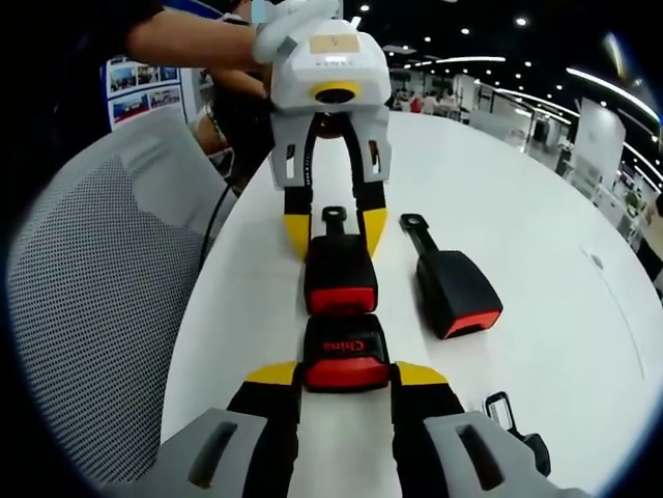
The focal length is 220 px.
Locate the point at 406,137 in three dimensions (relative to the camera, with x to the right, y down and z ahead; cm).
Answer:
(21.1, -37.2, 59.0)

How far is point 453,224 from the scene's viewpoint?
246 millimetres

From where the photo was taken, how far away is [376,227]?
0.190 m

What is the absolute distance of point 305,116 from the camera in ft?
0.474

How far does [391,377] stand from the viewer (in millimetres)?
100

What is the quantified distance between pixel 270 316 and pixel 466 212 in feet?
0.916

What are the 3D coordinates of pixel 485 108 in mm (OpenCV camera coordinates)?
(3849, -3905, 3810)

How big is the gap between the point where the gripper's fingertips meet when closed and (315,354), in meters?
0.024

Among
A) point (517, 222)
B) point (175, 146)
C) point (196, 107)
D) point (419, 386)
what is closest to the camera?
point (419, 386)

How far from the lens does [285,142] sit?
0.154 m

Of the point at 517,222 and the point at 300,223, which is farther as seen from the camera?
the point at 517,222

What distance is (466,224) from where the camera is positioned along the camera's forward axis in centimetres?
24.6

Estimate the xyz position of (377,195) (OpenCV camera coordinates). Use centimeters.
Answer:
(3.3, -5.3, 18.1)

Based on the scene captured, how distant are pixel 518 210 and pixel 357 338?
1.215 feet

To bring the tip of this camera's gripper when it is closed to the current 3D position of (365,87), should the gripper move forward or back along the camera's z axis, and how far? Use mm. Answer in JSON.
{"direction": "back", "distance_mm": 27}

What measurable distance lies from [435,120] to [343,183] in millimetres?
1113

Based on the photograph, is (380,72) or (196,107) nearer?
(380,72)

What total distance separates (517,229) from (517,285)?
123 millimetres

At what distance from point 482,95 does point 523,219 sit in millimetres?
6525

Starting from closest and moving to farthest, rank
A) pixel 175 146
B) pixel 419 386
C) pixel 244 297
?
pixel 419 386, pixel 244 297, pixel 175 146

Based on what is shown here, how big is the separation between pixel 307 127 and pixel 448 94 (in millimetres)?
6418

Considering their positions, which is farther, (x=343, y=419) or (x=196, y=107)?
(x=196, y=107)

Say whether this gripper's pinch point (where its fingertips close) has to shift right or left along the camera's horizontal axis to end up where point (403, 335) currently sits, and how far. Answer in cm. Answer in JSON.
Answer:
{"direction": "right", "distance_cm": 4.3}

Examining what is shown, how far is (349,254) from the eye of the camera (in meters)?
0.171

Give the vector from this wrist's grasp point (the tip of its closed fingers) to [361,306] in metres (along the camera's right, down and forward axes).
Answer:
(0.011, -0.028, 0.022)

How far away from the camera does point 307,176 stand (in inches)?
6.73

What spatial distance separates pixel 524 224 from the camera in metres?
0.252
